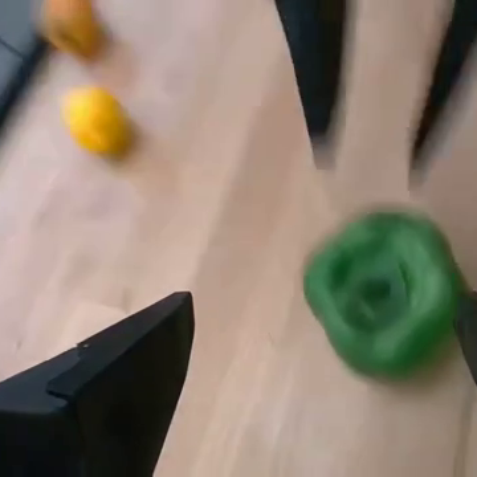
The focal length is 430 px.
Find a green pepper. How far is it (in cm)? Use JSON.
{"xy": [383, 284], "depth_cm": 19.1}
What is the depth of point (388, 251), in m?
0.195
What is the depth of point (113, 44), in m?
0.471
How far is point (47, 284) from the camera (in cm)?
35.7
